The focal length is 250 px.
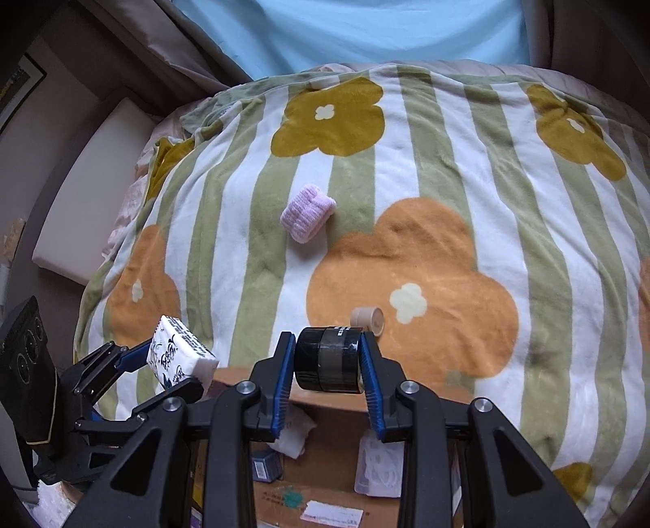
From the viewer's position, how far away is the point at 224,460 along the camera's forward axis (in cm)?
4.5

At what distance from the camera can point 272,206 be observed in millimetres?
271

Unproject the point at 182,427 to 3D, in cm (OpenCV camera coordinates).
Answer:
(-4.6, 5.1, 5.7)

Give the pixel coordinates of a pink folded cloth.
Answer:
(307, 212)

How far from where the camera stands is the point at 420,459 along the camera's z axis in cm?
4.6

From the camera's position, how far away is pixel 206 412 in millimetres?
68

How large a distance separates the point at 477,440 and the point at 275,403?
6.7 cm

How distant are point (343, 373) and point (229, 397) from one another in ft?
0.172

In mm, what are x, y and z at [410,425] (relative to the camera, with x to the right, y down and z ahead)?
(25, 48, 62)

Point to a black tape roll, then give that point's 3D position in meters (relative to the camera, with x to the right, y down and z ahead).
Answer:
(328, 359), at (0.000, 0.041, 0.106)

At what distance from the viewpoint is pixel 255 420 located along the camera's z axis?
6.5 centimetres

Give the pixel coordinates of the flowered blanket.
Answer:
(447, 182)

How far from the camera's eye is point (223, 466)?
0.141ft

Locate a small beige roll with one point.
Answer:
(367, 319)

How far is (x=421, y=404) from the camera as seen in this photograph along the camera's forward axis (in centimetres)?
6.7

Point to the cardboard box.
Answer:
(325, 491)

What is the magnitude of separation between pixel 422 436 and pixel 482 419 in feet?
0.078

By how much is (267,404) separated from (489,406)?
0.076m

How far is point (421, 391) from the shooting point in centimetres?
7.3
